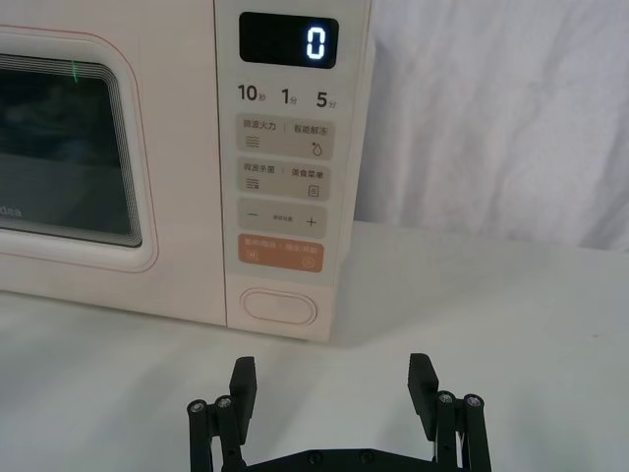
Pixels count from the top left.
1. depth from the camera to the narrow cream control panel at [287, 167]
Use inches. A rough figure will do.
9
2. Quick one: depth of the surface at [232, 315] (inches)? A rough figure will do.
12
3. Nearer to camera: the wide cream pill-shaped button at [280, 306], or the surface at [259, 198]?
surface at [259, 198]
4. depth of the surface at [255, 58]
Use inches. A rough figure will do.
8
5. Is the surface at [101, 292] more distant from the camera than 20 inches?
Nope
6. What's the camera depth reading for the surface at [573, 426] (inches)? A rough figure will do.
10
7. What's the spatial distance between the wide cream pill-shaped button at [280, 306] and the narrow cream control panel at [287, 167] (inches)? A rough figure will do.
4
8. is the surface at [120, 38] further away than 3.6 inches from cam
Yep
